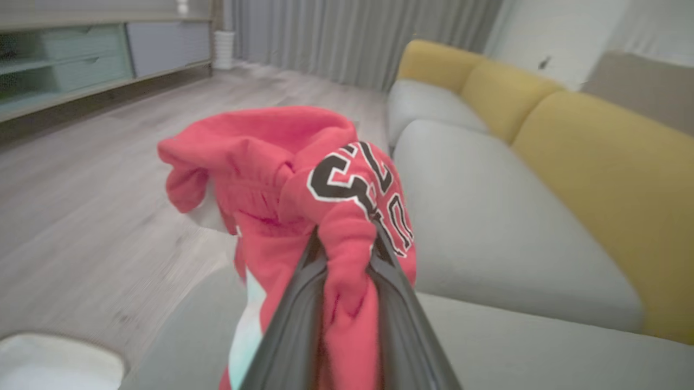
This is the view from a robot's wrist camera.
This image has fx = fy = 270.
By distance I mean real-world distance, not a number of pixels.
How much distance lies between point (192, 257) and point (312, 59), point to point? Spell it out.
Three hundred eight centimetres.

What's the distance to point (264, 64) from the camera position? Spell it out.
Three hundred twenty-nine centimetres.

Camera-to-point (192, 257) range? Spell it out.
Eighty-eight centimetres.

